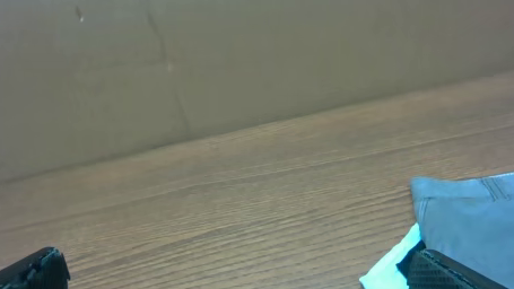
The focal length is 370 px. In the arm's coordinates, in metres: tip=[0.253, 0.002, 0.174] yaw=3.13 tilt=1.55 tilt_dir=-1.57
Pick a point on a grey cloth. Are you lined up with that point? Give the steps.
Grey cloth: at (513, 224)
Spot straight below the gripper: below the image
Gap right in the image ≈ 0.199 m
Gap up in the image ≈ 0.179 m
Image right, in the arm's axes = (cos(yaw), sin(yaw)) = (cos(3.13), sin(3.13)) = (-1.000, 0.012)
Image up, in the arm's axes = (-sin(yaw), cos(yaw)) = (-0.012, -1.000)
Move = gap right × image right + gap up × image up = 0.199 × (-1.000, 0.012) + 0.179 × (-0.012, -1.000) = (-0.201, -0.177) m
Goal = tip + move = (0.253, 0.002) + (-0.201, -0.177) = (0.052, -0.175) m
Distance to move = √((-0.201)² + (-0.177)²) = 0.268 m
Lined up (within 0.02 m)? 0.268 ≥ 0.02, so no
